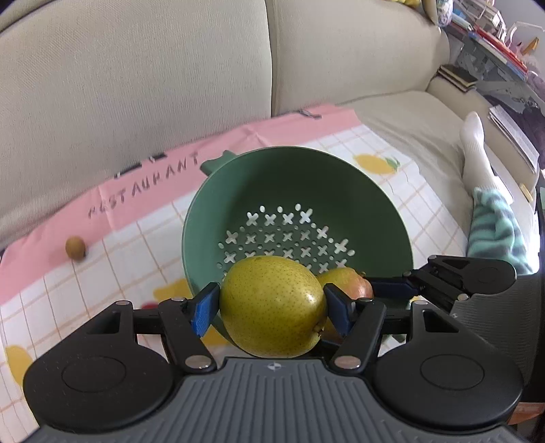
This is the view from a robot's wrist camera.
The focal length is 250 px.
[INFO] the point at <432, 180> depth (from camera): 15.6 in
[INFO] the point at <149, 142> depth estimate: 12.7 in
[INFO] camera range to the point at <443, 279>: 5.9 in
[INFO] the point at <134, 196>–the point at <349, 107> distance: 18.1 in
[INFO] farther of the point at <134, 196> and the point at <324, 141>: the point at <324, 141>
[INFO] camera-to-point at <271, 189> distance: 8.9 in
